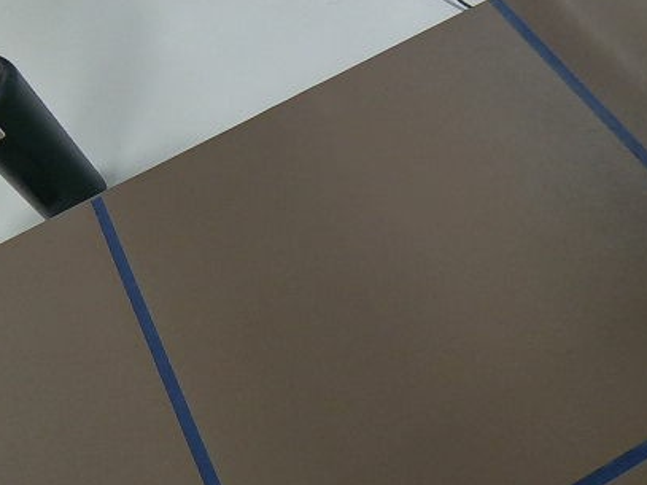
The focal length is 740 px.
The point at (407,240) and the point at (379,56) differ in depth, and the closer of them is the point at (407,240).
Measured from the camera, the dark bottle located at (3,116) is 62.5cm away.
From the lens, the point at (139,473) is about 52.3cm away.
